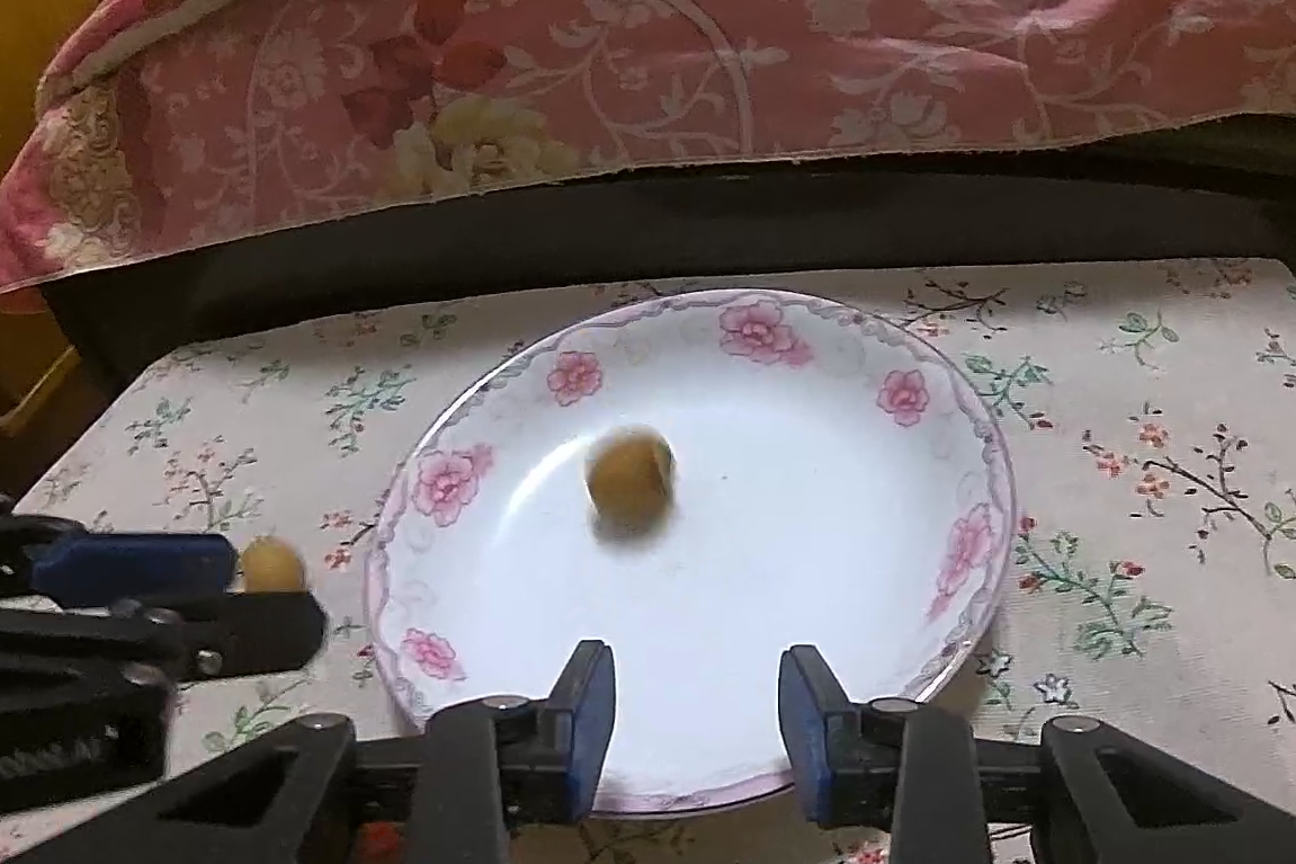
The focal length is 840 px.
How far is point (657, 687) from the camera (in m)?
0.21
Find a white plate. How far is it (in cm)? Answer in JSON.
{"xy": [845, 507], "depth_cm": 24.0}
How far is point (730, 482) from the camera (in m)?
0.26
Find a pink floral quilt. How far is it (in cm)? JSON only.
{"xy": [807, 9], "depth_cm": 26.2}
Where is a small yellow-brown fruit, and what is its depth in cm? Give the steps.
Position in the image: (632, 466)
Edges: (629, 430), (629, 531)
Span in pixels = 531 - 430 = 101 px
Physical span ≈ 3.1 cm
Distance = focal length · physical span / span in pixels = 840 · 3.1 / 101 = 25.8 cm
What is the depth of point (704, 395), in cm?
27.8
